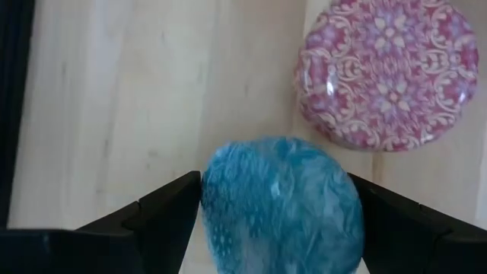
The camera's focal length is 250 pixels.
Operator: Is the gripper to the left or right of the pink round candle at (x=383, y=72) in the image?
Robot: left
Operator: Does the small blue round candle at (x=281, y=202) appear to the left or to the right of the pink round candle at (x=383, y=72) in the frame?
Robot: left
